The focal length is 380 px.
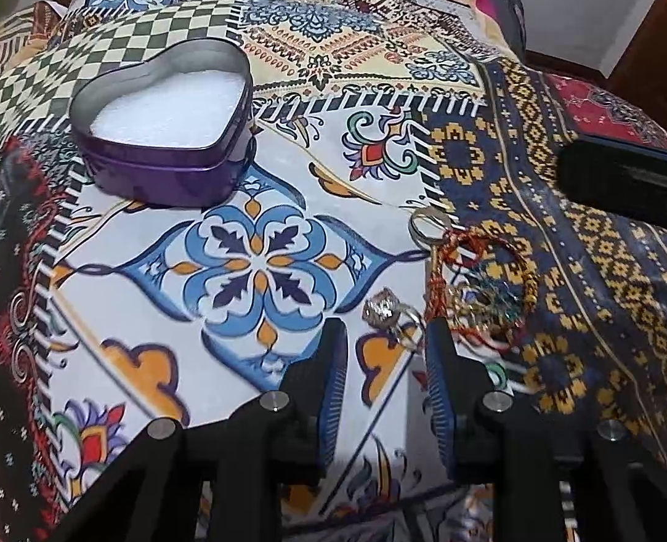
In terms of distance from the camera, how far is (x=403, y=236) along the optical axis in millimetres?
177

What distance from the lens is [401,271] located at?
16.8 centimetres

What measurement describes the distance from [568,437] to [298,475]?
0.057m

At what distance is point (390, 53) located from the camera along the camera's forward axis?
23.1 centimetres

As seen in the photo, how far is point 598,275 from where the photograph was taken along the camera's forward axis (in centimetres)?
18.2

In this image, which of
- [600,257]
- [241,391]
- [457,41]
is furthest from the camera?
[457,41]

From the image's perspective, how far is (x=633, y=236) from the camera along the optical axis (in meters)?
0.178

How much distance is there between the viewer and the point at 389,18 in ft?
1.568

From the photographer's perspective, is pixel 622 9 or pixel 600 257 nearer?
pixel 600 257

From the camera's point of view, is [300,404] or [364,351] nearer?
[300,404]

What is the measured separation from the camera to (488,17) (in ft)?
1.935

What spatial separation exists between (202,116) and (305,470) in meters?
0.151

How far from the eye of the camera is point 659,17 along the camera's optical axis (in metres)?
1.012

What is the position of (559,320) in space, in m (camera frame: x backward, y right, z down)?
(-0.171, 0.116, 0.028)

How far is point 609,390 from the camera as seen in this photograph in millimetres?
144

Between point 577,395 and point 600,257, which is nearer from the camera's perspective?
point 577,395

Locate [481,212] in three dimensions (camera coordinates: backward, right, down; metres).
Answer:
(-0.204, 0.085, -0.033)

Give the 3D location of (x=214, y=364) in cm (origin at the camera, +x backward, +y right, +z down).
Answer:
(-12.7, -4.3, 3.3)

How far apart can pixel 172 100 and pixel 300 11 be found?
141 millimetres

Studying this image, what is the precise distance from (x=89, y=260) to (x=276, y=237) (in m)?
0.086

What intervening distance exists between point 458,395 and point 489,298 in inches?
3.96

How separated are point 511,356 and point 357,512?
3.78 inches

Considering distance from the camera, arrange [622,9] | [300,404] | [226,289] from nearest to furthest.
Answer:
[300,404], [226,289], [622,9]
